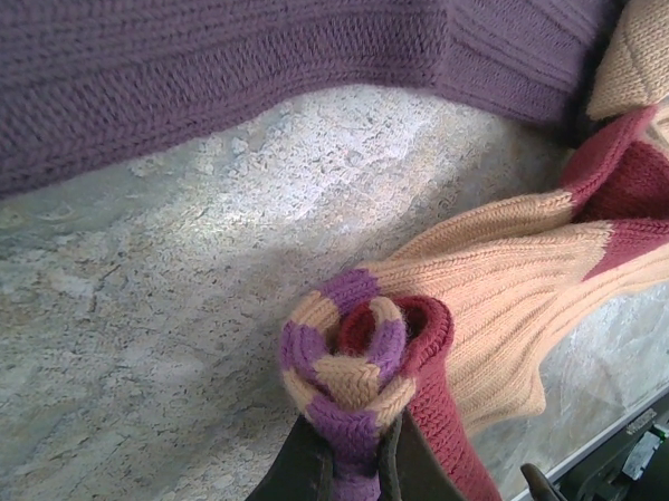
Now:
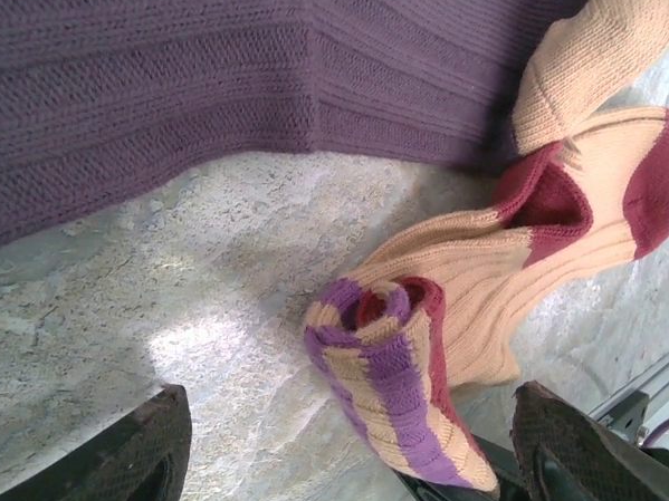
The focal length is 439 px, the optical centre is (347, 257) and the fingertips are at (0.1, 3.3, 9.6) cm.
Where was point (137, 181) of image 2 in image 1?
[228, 108]
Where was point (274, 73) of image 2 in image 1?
out of view
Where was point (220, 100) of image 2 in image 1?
[331, 11]
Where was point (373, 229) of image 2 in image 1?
[466, 194]
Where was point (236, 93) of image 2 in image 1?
[352, 2]
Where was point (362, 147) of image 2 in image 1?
[466, 94]
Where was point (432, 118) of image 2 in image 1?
[549, 67]
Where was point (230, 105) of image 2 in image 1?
[342, 19]
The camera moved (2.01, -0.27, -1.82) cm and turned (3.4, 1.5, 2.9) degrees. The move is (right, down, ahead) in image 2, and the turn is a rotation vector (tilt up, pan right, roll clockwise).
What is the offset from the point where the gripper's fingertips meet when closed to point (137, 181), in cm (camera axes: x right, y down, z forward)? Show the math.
In image 1: (228, 108)
Lens distortion: small
Corrected for the turn = (228, 108) rotated by (-3.4, -1.5, -2.9) degrees = (211, 142)
Disparity in x = 211 - 137 = 74 px
Pixels from centre = 211 - 347 = -136 px
Depth = (focal length · move right - pixels from centre · move ahead) / disparity = (439 · 2.01 - (-136) · (-1.82)) / 74 = (882.39 - 247.52) / 74 = 634.87 / 74 = 8.6 cm
Right of the camera = (x - centre x) · depth / focal length = (137 - 347) · 8.6 / 439 = -4.1 cm
Down from the camera = (y - centre y) · depth / focal length = (181 - 257) · 8.6 / 439 = -1.5 cm
From the fingertips = (right, down, depth) - fingertips = (-4.1, -1.5, 8.6) - (0.1, 3.3, 9.6) = (-4.2, -4.8, -1.0) cm
Would closing now pinch that exact spot? no
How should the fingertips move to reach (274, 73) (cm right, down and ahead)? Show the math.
In image 1: out of view, so can't triangulate
Estimated depth ≈ 9.0 cm
Right of the camera = (x - centre x) · depth / focal length = (274 - 347) · 9.0 / 439 = -1.5 cm
Down from the camera = (y - centre y) · depth / focal length = (73 - 257) · 9.0 / 439 = -3.8 cm
From the fingertips = (right, down, depth) - fingertips = (-1.5, -3.8, 9.0) - (0.1, 3.3, 9.6) = (-1.6, -7.1, -0.6) cm
Would closing now pinch that exact spot? no
